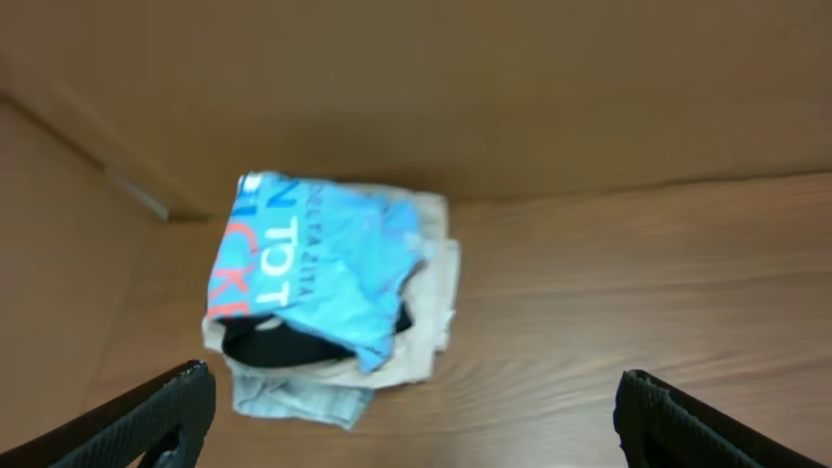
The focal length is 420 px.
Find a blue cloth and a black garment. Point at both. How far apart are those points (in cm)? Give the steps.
Blue cloth: pixel (319, 258), depth: about 45.8 cm
Black garment: pixel (278, 346), depth: about 44.2 cm
Gap across the image: about 10.0 cm
Depth gap = 45.8 - 44.2 = 1.6 cm
Total distance = sqrt(gap across the image^2 + depth gap^2) = sqrt(10.0^2 + 1.6^2) = 10.1 cm
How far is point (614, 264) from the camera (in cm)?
58.7
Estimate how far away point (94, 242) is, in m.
0.61
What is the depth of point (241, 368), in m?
0.47
